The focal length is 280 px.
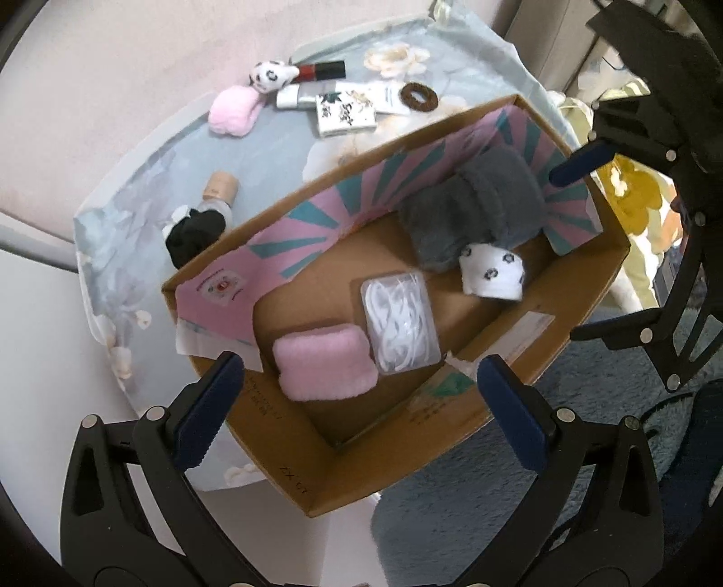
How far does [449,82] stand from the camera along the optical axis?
0.309m

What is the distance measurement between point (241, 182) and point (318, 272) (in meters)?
0.134

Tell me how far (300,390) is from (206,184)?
238 millimetres

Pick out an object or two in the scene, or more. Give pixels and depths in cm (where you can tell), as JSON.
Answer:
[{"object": "tissue pack", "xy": [345, 115]}, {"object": "white panda-print sock", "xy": [492, 271], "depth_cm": 20.1}, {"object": "black sock", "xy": [194, 237]}, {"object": "brown hair tie", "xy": [418, 97]}, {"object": "pink fluffy sock", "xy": [325, 363], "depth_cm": 20.5}, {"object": "red lipstick", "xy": [323, 70], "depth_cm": 26.8}]

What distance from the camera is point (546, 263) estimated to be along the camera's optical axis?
9.55 inches

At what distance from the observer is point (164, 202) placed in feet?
0.808

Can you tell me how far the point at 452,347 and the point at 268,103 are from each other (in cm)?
36.4

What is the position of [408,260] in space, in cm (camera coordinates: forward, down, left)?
(25.0, -3.6, -4.4)

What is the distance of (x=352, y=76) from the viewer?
0.300 metres

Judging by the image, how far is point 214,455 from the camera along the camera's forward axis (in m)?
0.219

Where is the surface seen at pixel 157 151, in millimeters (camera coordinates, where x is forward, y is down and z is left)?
(260, -202, 276)

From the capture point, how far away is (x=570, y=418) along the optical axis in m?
0.061

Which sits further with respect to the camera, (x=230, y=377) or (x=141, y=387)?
(x=141, y=387)

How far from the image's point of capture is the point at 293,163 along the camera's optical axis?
26.4cm

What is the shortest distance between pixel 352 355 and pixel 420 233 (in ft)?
0.364

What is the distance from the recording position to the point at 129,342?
221 millimetres
